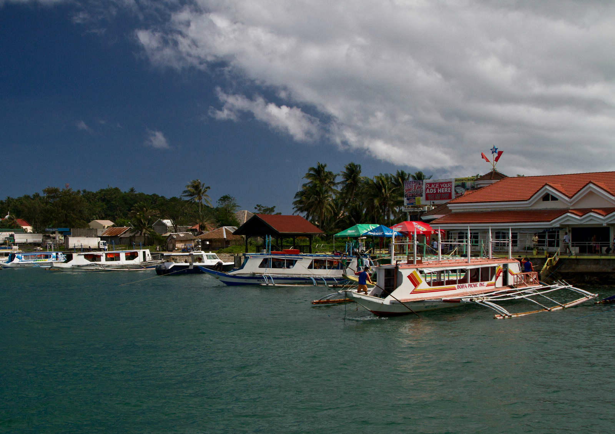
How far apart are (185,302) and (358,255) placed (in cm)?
1350

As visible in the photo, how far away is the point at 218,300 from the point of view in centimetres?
2886

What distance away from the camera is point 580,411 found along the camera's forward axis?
11273 mm

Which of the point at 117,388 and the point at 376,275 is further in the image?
the point at 376,275

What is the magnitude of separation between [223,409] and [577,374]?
10.2 m

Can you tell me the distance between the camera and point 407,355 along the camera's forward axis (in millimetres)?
15633

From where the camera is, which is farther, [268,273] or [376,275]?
[268,273]

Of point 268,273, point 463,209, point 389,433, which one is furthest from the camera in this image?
point 463,209

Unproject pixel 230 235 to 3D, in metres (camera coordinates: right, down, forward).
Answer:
(-11.47, 2.72, 69.88)

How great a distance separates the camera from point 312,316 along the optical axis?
22406 millimetres

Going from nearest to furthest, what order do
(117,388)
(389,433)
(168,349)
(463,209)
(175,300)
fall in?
1. (389,433)
2. (117,388)
3. (168,349)
4. (175,300)
5. (463,209)

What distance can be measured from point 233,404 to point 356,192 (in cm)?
5796

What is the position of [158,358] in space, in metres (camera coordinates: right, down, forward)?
(-5.05, 4.78, 15.88)

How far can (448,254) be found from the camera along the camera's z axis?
3956 cm

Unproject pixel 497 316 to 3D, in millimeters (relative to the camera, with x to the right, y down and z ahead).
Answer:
(8551, 4479, 21078)

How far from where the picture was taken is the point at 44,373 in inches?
572

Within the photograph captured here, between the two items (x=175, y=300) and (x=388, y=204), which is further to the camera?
(x=388, y=204)

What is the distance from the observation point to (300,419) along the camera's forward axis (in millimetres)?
11039

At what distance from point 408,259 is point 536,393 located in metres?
11.9

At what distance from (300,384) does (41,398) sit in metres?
6.97

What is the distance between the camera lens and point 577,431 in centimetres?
1034

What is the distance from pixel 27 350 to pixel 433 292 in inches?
678

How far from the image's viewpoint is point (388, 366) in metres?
14.5
